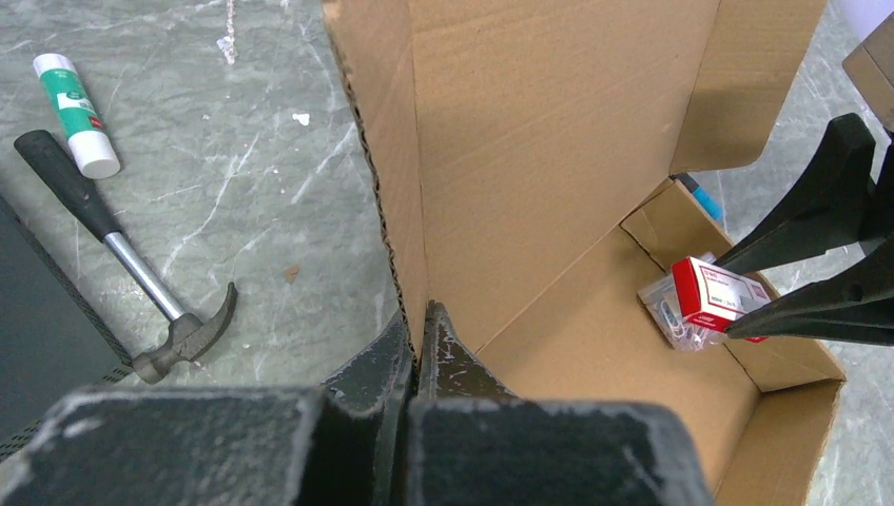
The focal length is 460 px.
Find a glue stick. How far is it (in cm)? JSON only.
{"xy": [94, 155], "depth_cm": 25.9}
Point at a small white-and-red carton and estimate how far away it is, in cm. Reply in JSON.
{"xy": [718, 294], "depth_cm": 27.0}
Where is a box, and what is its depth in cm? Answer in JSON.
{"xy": [535, 104], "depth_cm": 15.7}
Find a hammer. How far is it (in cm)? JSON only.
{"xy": [194, 334], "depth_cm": 24.4}
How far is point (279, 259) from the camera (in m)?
0.289
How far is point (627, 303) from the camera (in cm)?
34.6
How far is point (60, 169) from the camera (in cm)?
25.7
